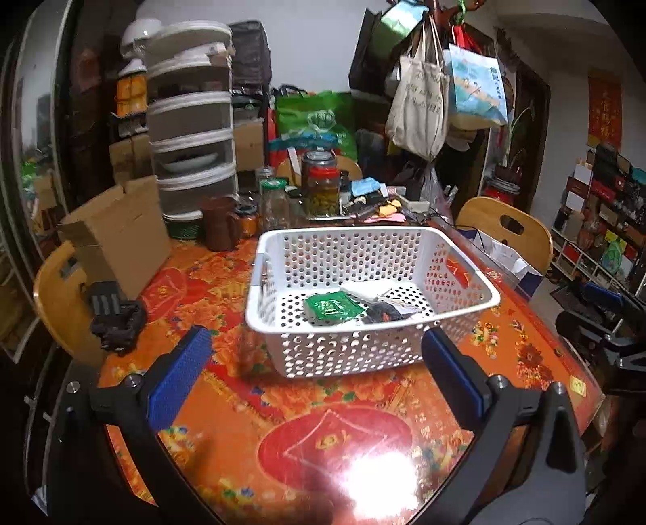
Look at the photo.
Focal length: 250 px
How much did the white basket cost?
Can't tell from the photo.
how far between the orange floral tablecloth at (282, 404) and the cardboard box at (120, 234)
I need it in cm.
39.4 centimeters.
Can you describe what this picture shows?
A white perforated plastic basket with a green packet and a few other small items sits on a table with an orange floral cover, surrounded by jars, stacked containers, hanging bags and wooden chairs, with dark gripper arms in the foreground.
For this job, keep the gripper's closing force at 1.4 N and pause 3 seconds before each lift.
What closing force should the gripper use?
The gripper should close with a force of 1.4 N.
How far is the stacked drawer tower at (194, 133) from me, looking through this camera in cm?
48.6 centimeters.
